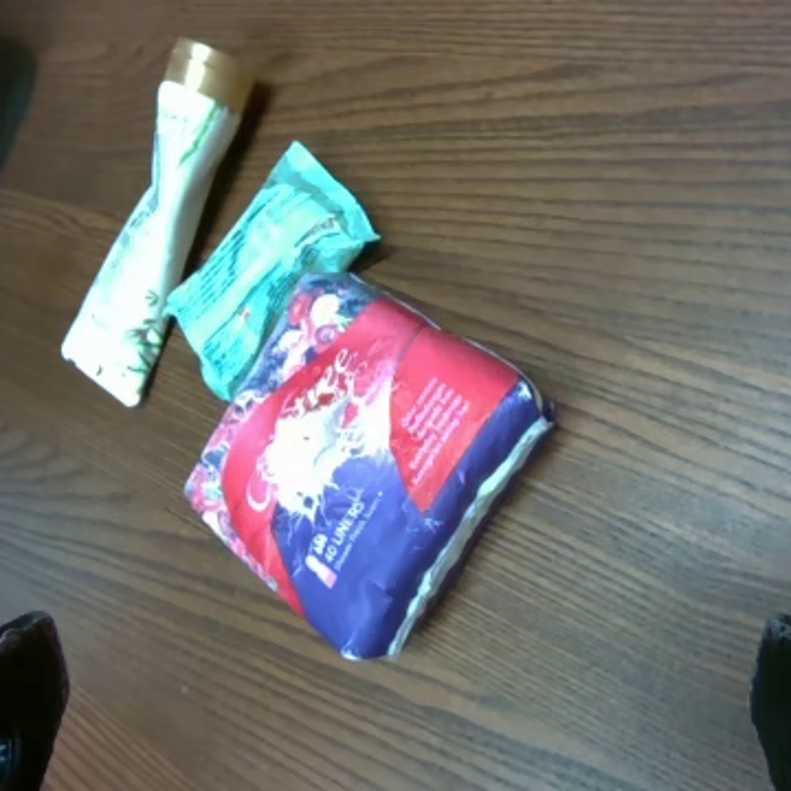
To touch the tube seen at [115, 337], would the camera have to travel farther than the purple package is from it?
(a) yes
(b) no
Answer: (a) yes
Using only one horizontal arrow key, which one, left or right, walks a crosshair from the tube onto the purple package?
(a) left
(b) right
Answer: (b) right
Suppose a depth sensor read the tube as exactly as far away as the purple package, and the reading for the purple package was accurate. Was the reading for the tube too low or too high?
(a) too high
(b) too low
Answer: (b) too low
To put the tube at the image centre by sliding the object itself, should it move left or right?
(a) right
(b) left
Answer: (a) right
